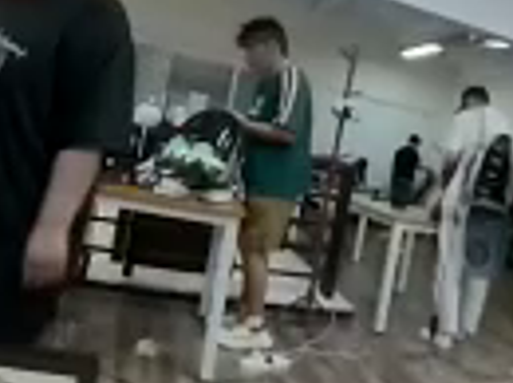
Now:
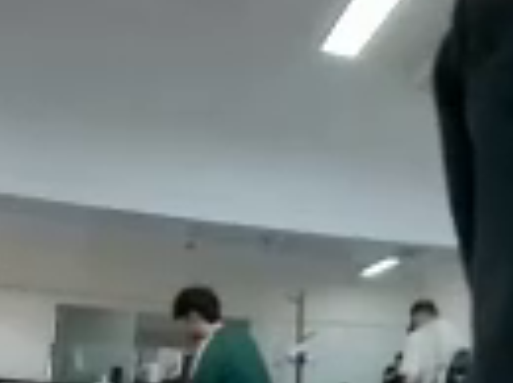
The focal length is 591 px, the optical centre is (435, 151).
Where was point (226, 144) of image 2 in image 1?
out of view
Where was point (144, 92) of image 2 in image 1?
out of view
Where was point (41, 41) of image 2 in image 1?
out of view
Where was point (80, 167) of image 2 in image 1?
out of view
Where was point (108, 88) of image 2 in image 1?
out of view
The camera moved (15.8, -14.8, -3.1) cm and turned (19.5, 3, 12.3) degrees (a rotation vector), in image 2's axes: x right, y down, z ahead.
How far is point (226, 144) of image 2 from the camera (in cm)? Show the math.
Same point in image 1: out of view, so can't triangulate
Depth ≈ 375.0 cm
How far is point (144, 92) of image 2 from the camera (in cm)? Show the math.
Same point in image 1: out of view, so can't triangulate
Depth ≈ 360.2 cm
